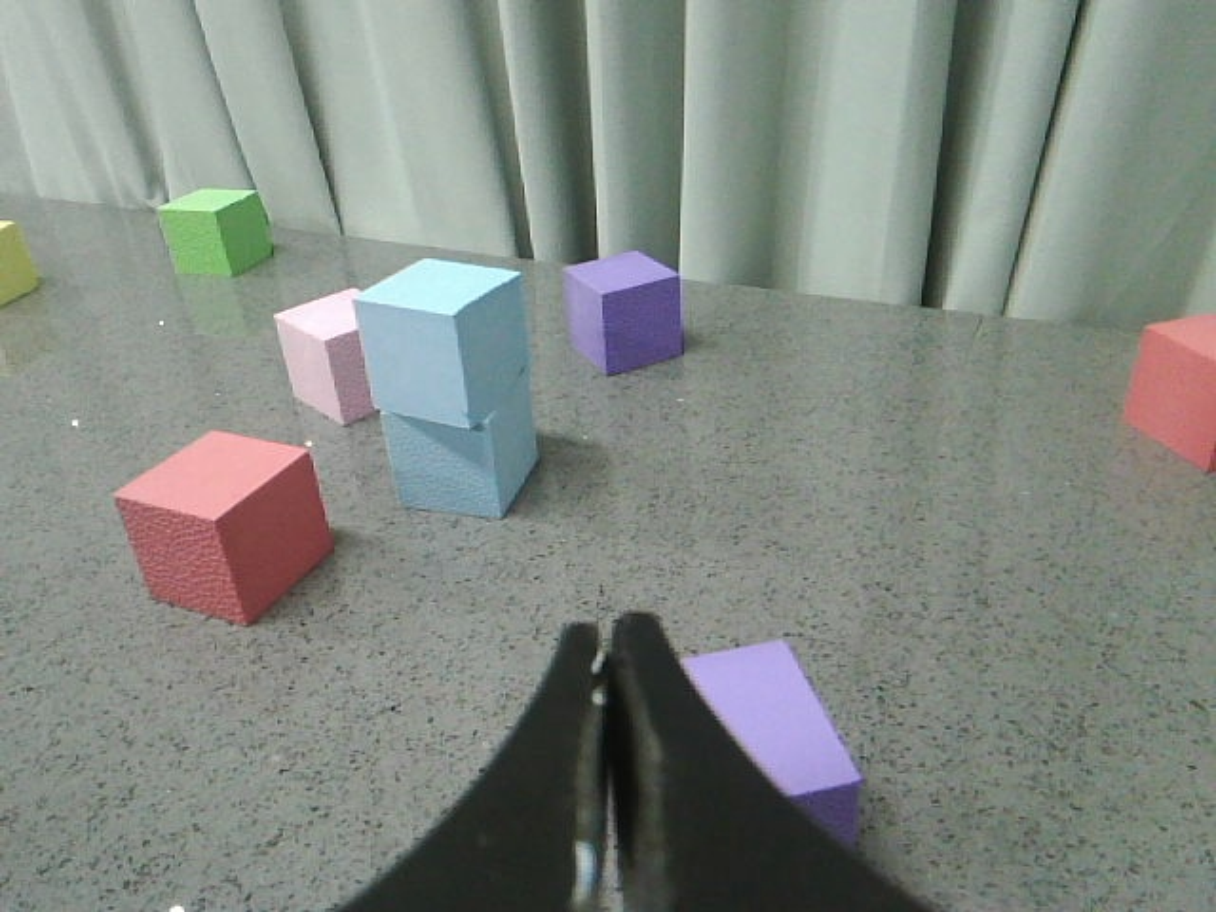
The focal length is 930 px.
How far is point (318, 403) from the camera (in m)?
0.60
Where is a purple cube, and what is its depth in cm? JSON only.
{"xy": [622, 299], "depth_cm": 60.8}
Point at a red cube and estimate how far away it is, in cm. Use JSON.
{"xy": [225, 521], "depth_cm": 40.6}
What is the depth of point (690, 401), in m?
0.59
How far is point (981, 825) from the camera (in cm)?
32.2
